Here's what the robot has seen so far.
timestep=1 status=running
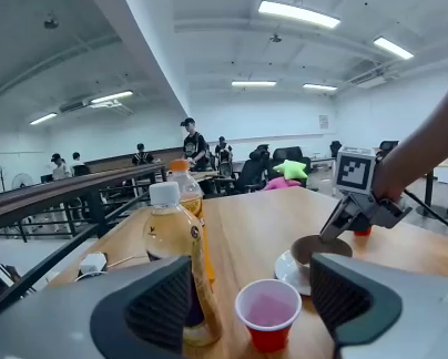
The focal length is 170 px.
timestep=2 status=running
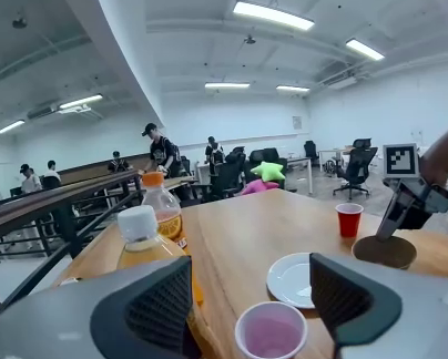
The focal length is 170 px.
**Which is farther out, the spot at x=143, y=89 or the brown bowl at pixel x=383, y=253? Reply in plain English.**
My answer is the spot at x=143, y=89.

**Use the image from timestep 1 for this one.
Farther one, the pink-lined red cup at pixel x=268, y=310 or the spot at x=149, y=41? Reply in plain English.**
the spot at x=149, y=41

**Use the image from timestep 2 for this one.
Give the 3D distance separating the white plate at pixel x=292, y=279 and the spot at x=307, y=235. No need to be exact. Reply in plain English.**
0.2m or so.

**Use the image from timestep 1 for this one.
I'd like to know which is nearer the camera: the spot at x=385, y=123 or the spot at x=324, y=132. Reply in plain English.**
Closer: the spot at x=385, y=123

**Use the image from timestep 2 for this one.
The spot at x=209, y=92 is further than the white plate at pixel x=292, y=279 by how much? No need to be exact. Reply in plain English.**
My estimate is 5.2m.

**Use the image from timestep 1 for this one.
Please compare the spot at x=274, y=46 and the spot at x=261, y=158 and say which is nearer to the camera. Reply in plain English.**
The spot at x=261, y=158 is in front.

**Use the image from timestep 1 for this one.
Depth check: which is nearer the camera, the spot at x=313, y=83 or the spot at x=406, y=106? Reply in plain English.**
The spot at x=406, y=106 is closest.

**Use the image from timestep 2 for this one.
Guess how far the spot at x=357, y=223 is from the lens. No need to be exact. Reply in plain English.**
Roughly 0.4m.

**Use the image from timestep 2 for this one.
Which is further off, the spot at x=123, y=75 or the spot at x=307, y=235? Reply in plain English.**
The spot at x=123, y=75, I'd say.

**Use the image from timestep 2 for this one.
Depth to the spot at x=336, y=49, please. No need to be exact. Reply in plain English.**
Around 3.0m.

